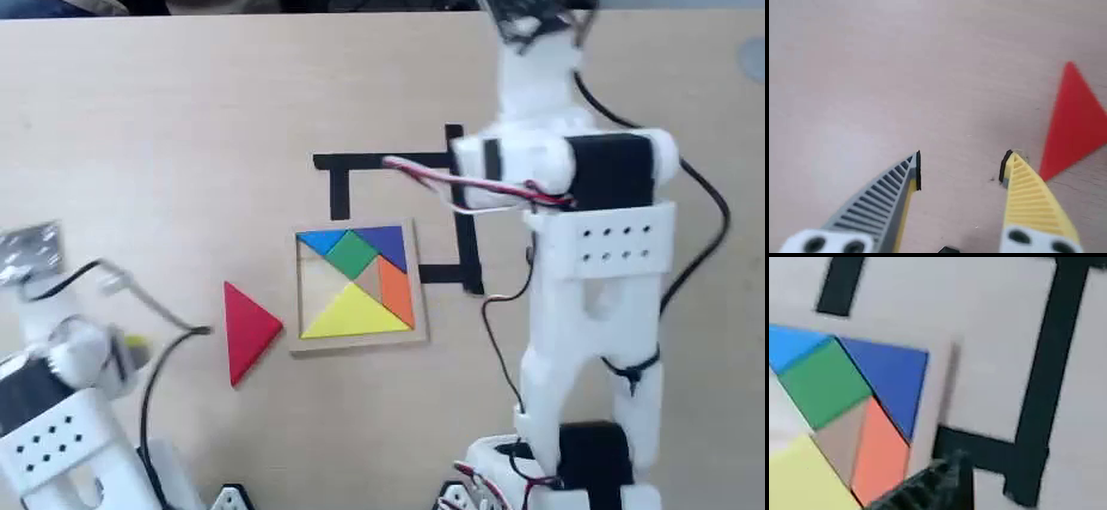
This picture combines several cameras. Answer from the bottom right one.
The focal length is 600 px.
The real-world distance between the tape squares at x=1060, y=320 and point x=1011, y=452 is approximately 7.3 centimeters.
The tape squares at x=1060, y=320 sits 30.5 centimeters from the camera.
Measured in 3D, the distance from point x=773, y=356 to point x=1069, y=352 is 14.9 centimeters.
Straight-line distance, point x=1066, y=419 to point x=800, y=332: 14.2 centimeters.
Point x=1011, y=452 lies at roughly 30.5 centimeters from the camera.
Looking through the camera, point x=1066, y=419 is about 30.3 centimeters away.
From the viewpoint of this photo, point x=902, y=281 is 31.1 centimeters away.
